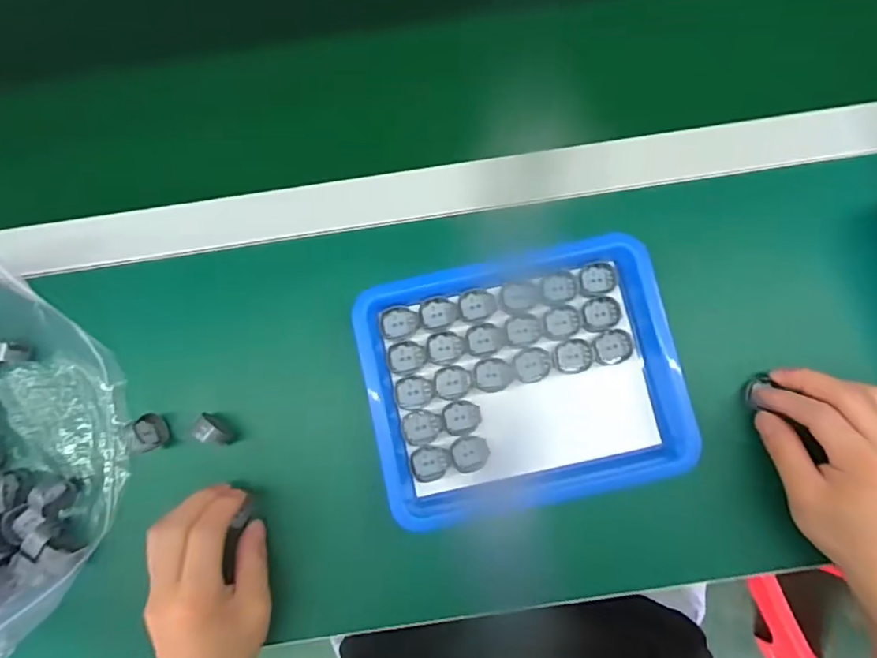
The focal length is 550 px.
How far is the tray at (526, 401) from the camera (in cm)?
40.1
